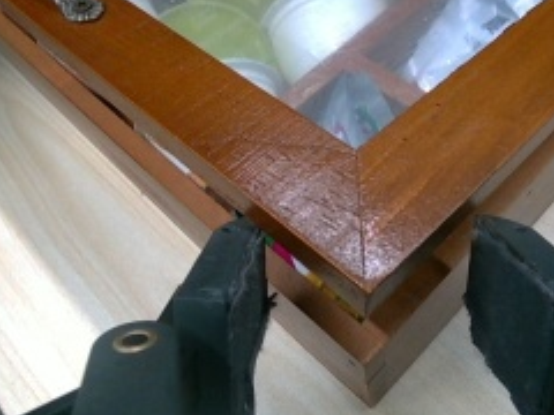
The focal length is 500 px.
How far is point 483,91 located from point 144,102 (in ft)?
0.227

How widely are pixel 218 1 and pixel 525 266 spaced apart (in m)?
0.147

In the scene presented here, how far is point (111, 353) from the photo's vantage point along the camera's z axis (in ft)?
0.214

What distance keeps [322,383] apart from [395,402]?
0.075 ft

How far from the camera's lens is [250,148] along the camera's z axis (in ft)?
0.314

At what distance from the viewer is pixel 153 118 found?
103 millimetres

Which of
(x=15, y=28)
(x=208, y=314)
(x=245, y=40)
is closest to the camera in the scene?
(x=208, y=314)

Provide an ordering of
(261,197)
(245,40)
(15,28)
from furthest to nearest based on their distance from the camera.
(15,28)
(245,40)
(261,197)

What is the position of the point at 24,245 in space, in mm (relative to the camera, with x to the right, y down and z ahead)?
(-97, 15, 203)

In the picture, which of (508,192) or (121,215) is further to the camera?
(121,215)

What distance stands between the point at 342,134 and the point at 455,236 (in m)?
0.048

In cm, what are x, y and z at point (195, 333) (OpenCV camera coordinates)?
(-1.1, 1.7, 7.0)

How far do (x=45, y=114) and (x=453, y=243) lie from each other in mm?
210

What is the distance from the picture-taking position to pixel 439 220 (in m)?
0.082

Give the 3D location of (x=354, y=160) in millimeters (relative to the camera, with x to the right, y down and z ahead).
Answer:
(14, -9, 91)

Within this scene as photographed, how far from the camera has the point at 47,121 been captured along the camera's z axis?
0.238 meters

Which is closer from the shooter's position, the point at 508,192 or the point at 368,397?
the point at 508,192

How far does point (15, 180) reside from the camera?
0.222 metres

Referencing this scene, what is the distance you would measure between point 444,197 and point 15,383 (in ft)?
0.514

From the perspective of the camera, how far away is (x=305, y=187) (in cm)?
8.9

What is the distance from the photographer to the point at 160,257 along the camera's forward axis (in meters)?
0.188

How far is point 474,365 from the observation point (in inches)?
5.73
